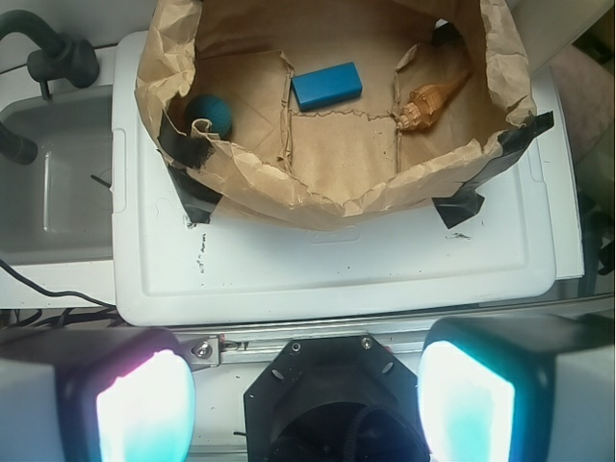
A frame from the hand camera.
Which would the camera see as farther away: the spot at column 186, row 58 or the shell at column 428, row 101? I think the shell at column 428, row 101.
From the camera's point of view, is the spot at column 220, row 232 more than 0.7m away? no
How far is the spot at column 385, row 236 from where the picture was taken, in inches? Close to 11.1in.
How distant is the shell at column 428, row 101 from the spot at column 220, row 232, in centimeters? Looks like 21.3cm.
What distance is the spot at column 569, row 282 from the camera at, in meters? Looks like 0.271m.
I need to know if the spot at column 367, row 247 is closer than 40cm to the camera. yes
